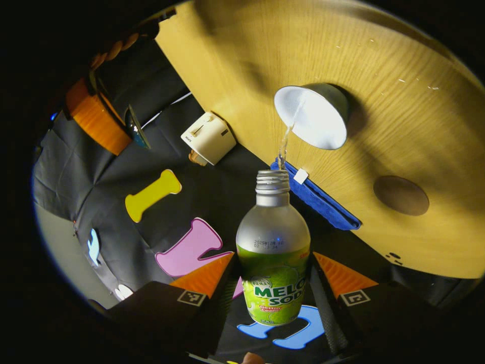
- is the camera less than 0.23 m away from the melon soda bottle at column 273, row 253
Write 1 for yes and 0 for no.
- 1
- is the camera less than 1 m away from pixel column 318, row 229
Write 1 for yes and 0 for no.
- 1
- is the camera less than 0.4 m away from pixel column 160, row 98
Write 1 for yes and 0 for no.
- 0
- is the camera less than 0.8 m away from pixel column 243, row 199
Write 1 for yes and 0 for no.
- 1
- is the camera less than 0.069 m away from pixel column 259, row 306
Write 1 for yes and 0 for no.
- 0
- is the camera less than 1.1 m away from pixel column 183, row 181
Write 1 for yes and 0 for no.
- 1
